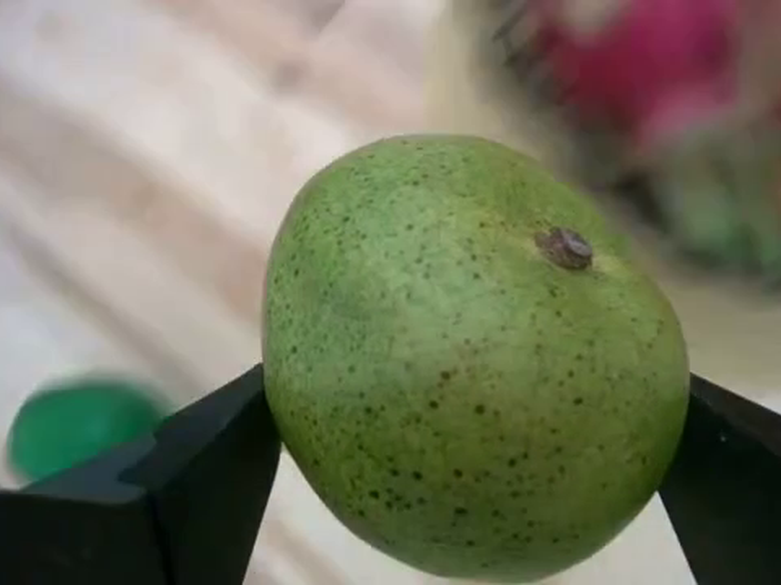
How far is the green pear from the end of the gripper fingers? 4.5 centimeters
